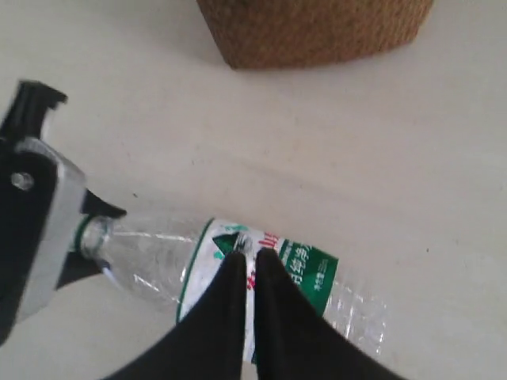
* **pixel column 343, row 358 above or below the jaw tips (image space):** below
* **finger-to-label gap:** 14.0 centimeters
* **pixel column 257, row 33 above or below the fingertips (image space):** above
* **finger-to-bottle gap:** 16.1 centimeters
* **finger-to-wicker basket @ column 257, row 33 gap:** 21.3 centimeters
